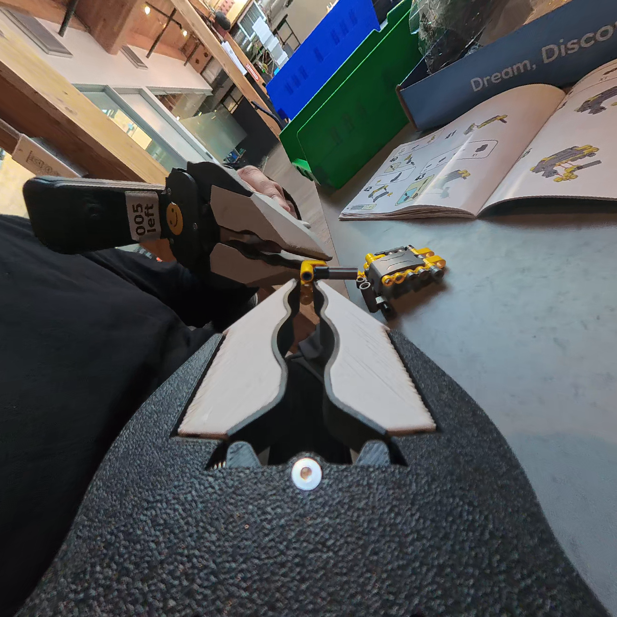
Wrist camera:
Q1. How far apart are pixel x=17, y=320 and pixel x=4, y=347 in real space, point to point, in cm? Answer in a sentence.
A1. Between pixel x=17, y=320 and pixel x=4, y=347, the distance is 2.7 cm.

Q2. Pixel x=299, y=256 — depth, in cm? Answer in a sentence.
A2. The camera sees pixel x=299, y=256 at a depth of 16.6 cm.

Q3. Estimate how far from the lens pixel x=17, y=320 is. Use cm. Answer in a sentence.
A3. Measured from the camera, pixel x=17, y=320 is 19.1 cm away.

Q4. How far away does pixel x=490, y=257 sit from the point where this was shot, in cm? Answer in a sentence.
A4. From the viewpoint of this photo, pixel x=490, y=257 is 16.9 cm away.

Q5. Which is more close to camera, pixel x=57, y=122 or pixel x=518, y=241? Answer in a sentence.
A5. Of pixel x=57, y=122 and pixel x=518, y=241, the shallower in depth is pixel x=518, y=241.

